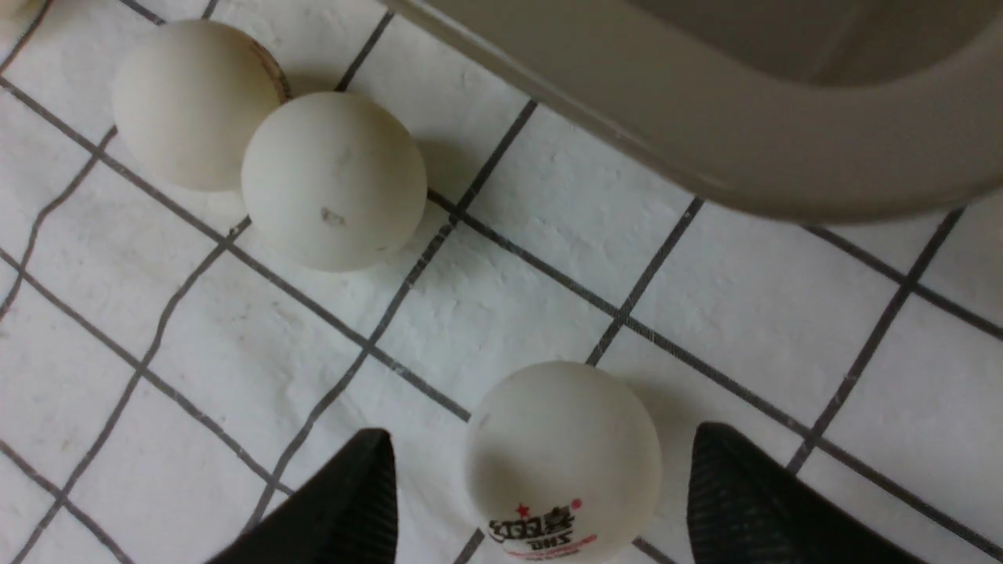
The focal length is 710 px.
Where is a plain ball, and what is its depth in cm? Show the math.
Location: (335, 190)
Edges: (242, 182), (425, 182)
Span in the image = 425 - 242 = 183 px
Actual span: about 4.0 cm
Distance = focal length * actual span / span in the image = 710 * 4.0 / 183 = 15.5 cm
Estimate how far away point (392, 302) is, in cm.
17.7
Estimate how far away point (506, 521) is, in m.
0.130
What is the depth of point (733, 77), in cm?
7.9
